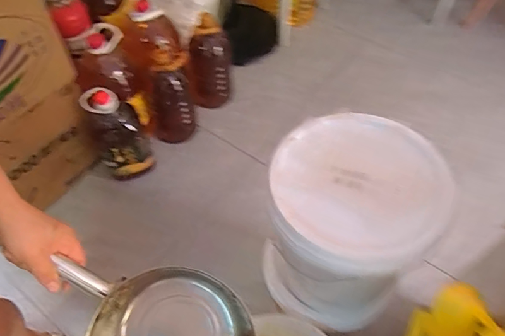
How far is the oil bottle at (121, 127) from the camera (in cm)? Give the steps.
Opposite edges: (96, 86), (136, 176)
True size ≈ 32.2 cm
Size in pixels = sqrt((136 - 96)^2 + (176 - 86)^2) = 98 px
Focal length ≈ 400 px
Depth = focal length * true size / size in pixels = 400 * 32.2 / 98 = 131.4 cm
